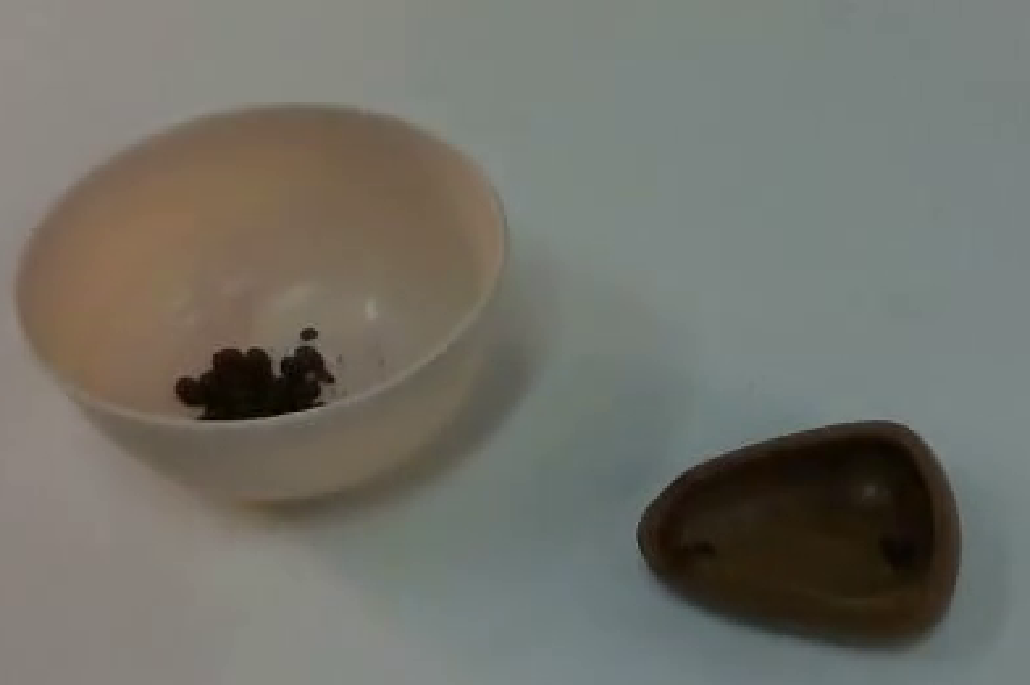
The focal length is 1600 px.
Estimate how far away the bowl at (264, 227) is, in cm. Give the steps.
Physical span ≈ 14.3 cm
Edge pixels: (31, 242), (481, 349)
Span in pixels = sqrt((481 - 31)^2 + (349 - 242)^2) = 463 px
Distance = focal length * physical span / span in pixels = 1600 * 14.3 / 463 = 49.4 cm
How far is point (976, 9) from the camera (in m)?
0.688
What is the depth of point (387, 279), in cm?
55.2
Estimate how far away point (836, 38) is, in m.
0.674
